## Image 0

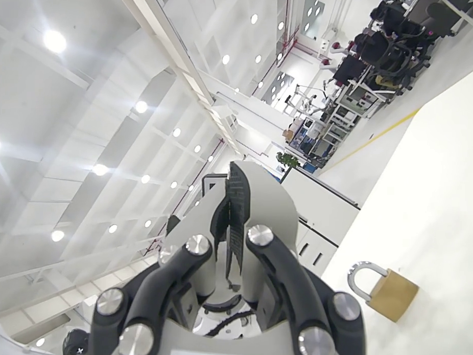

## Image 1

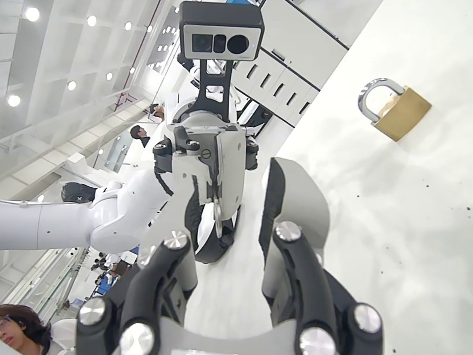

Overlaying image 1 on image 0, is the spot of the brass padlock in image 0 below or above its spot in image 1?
below
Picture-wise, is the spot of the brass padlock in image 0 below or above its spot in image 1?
below
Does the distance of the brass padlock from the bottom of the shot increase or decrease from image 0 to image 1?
increase
